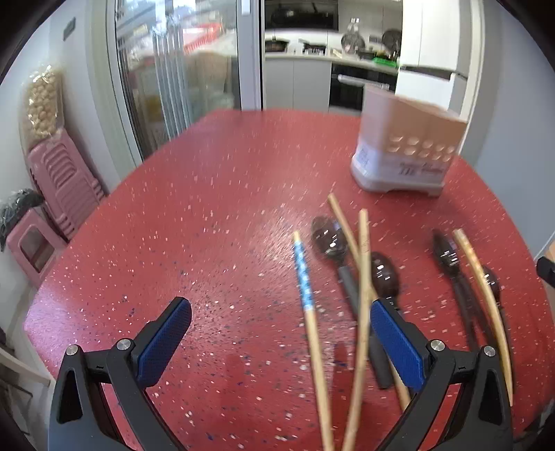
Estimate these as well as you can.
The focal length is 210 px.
How much more distant from the viewpoint is the surface at <128, 254> than the blue-patterned chopstick seen at <305, 288>? 3.3 cm.
i need the depth for the beige utensil holder seen at <409, 146> 21.3 cm.
In three-dimensional space, how far apart are the red speckled table seen at <207, 215> and the blue-patterned chopstick seen at <305, 288>? 14.2 cm.
